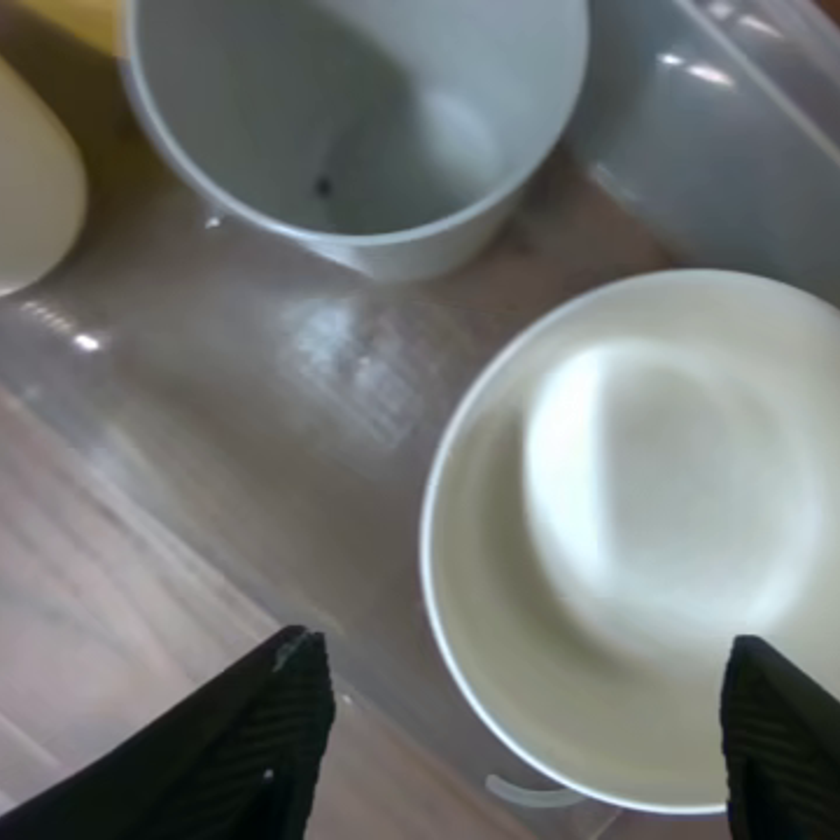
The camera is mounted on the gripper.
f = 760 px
Q: Is the white bowl seen at (696, 488) left or right of the robot hand?
A: Right.
Q: How deep is the white bowl seen at (696, 488) relative to the fingertips, in the gripper's pointing direction? A rough figure will do.
A: 0.11 meters.
